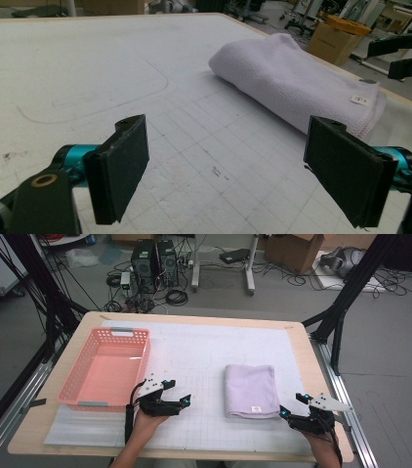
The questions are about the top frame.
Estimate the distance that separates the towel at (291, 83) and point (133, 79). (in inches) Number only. 7.0
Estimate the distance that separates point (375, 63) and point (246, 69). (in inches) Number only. 135.7
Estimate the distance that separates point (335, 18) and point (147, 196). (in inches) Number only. 118.1
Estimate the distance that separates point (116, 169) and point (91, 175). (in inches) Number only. 0.3
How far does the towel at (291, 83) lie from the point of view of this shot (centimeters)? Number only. 22.9
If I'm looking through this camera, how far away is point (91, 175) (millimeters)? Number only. 62
